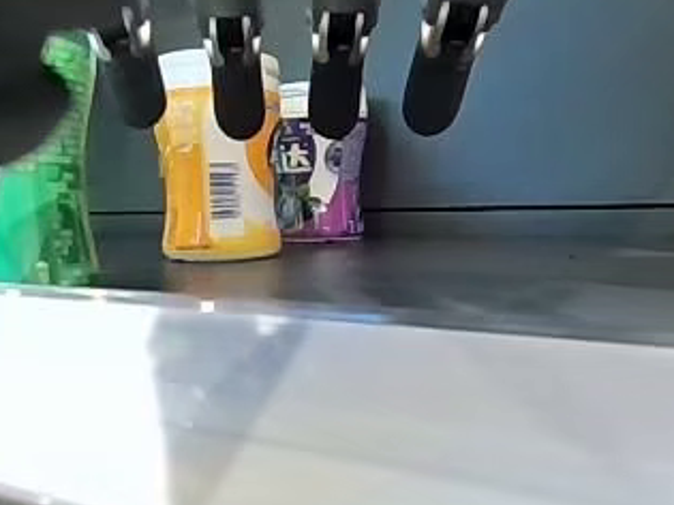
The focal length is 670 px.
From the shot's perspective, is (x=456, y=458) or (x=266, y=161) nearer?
(x=456, y=458)

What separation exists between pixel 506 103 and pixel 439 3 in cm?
23.2

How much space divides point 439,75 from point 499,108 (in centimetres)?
21.6

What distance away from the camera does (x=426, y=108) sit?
7.11 inches

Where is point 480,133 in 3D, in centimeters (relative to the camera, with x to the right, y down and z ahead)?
(7.8, -6.6, 37.9)

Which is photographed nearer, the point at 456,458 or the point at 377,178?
the point at 456,458

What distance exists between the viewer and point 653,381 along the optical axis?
7.0 centimetres

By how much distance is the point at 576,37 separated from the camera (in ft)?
1.166

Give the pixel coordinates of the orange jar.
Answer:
(217,159)

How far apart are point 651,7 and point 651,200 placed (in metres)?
0.094

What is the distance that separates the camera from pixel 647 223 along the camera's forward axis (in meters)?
0.359

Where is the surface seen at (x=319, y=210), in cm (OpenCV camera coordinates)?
(-0.9, -2.2, 36.0)

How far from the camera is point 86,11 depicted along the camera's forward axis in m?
0.059

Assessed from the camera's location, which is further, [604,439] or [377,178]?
[377,178]

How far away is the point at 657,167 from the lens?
355 millimetres

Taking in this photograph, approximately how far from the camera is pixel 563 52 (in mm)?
358

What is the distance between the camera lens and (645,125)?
1.158 ft

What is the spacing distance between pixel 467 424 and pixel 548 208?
0.321 metres
